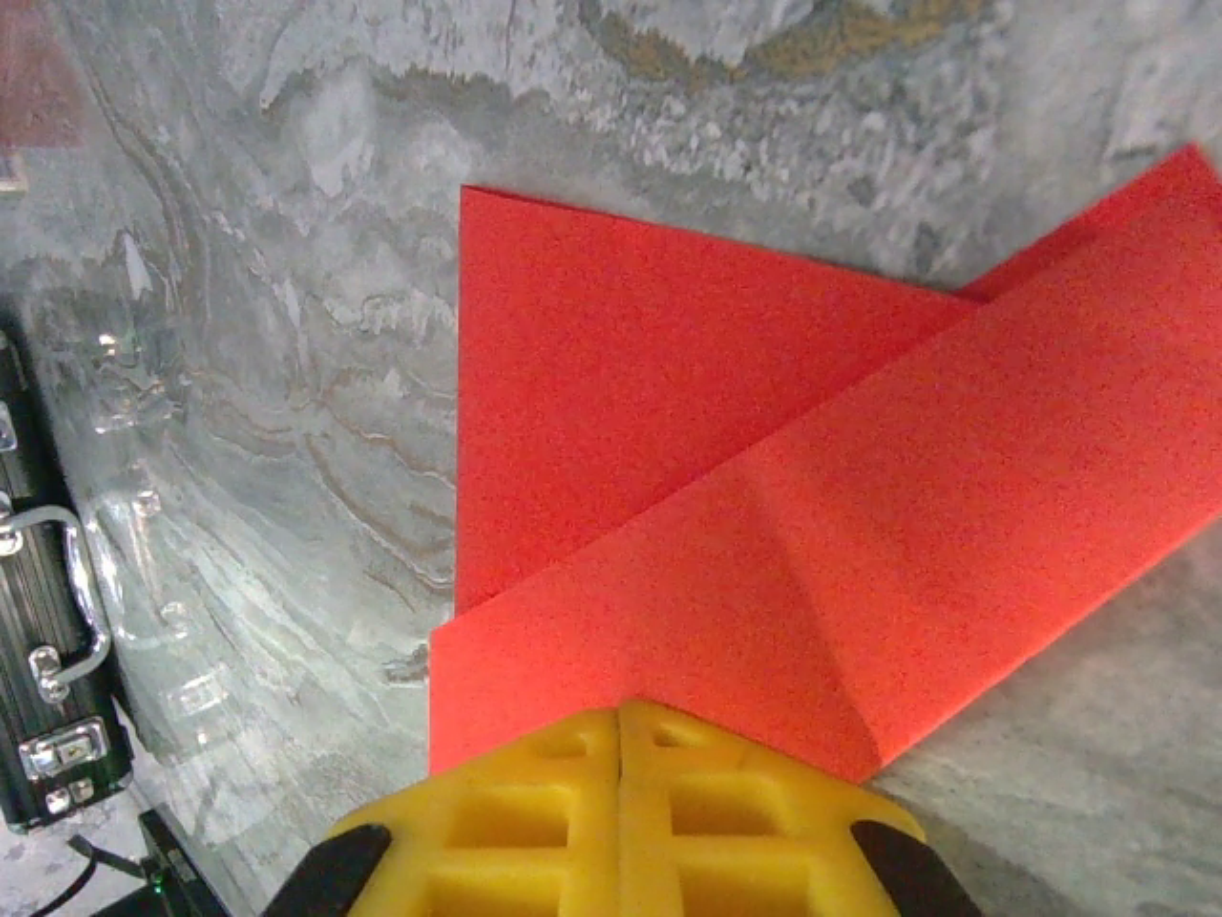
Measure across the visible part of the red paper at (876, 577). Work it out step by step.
True size ≈ 2.7 cm
Edges: (787, 426), (956, 710)
Apparent size = sqrt((956 - 787)^2 + (710 - 426)^2) = 330 px
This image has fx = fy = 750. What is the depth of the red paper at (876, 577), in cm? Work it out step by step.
Depth = focal length * true size / apparent size = 750 * 2.7 / 330 = 6.1 cm
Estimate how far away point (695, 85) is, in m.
0.065
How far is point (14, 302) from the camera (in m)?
0.387
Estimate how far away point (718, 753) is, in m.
0.076
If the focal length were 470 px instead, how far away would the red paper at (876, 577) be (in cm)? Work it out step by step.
Depth = focal length * true size / apparent size = 470 * 2.7 / 330 = 3.8 cm
